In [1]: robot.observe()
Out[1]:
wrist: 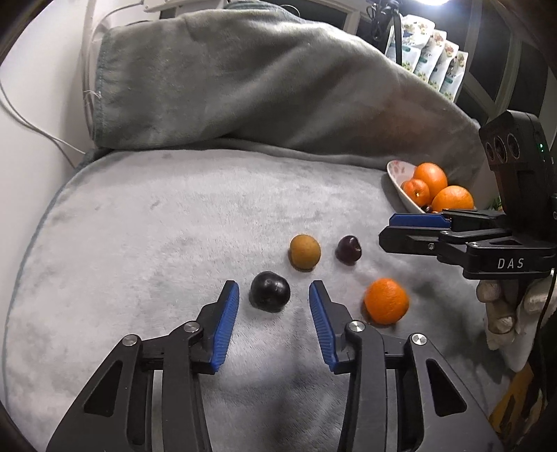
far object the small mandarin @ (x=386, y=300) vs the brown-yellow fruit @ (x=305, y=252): The brown-yellow fruit
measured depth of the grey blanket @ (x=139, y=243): 15 cm
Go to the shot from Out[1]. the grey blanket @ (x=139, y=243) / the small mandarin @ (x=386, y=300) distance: 20 cm
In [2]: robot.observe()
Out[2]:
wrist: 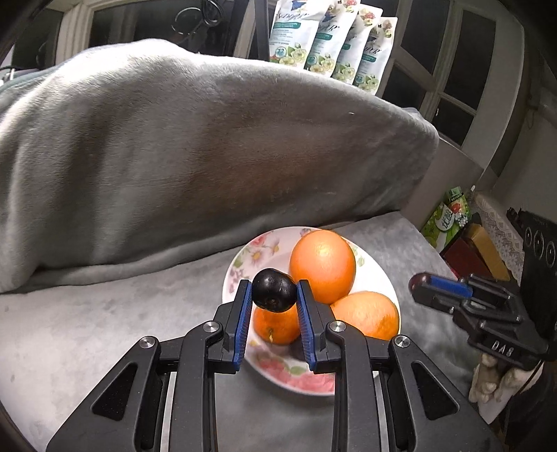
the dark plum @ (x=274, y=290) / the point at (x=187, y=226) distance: 13 cm
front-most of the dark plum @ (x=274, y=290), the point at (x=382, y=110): The dark plum @ (x=274, y=290)
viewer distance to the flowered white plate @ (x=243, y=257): 20 cm
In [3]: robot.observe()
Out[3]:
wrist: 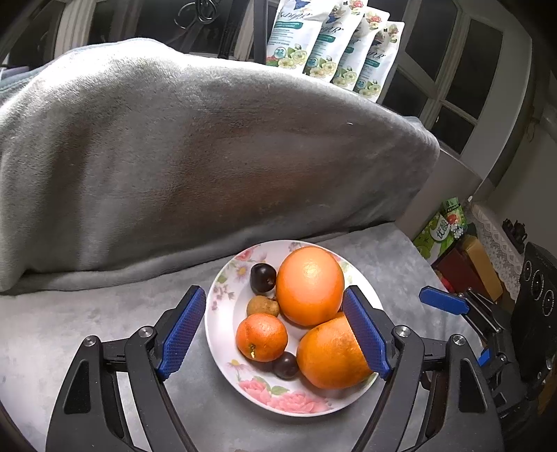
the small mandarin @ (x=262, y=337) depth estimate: 14 cm
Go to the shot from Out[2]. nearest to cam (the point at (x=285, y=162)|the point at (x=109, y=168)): The point at (x=109, y=168)
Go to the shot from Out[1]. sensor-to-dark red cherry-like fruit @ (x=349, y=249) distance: 17 cm
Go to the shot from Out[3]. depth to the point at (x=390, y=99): 109 cm
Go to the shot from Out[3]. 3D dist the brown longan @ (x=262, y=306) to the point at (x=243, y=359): 5 cm
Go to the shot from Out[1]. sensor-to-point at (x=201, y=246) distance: 17 cm
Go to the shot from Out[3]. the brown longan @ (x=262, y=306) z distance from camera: 18 cm
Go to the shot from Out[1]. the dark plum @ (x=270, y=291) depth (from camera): 13 cm
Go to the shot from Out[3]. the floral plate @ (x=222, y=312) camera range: 17 cm
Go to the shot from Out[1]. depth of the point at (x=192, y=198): 20 cm
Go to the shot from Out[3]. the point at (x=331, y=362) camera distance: 12 cm
